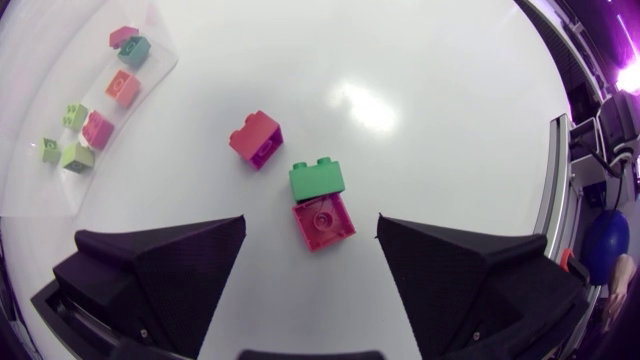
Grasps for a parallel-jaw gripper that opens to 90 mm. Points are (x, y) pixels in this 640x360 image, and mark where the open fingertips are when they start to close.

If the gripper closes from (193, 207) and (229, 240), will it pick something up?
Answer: No

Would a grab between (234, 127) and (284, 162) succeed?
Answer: Yes

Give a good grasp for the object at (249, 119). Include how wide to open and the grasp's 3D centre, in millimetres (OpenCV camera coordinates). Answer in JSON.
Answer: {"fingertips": [[236, 126], [281, 162]], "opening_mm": 46, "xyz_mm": [-39, -14, 166]}

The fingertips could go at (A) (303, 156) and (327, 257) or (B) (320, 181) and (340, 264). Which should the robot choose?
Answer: A

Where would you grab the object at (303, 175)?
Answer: [[278, 215], [356, 195]]

